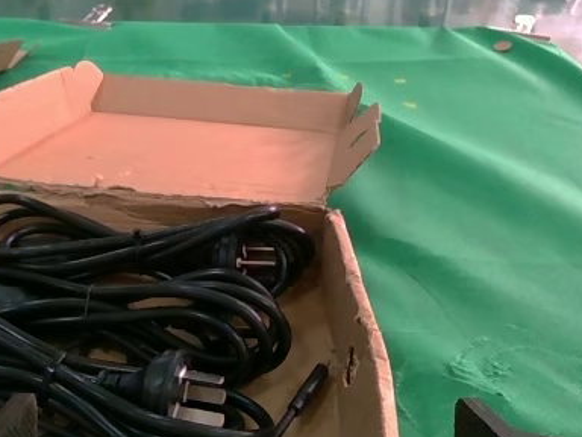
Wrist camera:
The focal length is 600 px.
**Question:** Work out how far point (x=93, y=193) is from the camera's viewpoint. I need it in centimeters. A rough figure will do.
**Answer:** 35 cm

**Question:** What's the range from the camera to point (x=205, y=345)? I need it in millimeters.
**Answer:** 294 mm

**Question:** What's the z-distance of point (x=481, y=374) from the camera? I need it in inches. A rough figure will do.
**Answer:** 12 in

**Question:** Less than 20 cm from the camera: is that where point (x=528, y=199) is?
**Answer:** no

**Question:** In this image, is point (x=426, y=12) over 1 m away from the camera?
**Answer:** yes

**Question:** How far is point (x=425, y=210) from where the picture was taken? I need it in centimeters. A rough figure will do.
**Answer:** 41 cm

